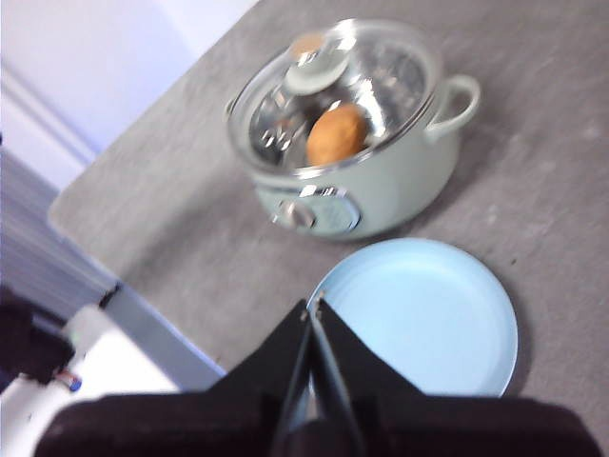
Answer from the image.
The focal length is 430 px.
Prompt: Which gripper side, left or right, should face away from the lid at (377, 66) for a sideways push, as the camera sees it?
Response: Left

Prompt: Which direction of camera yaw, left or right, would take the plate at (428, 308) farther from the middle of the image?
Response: Left

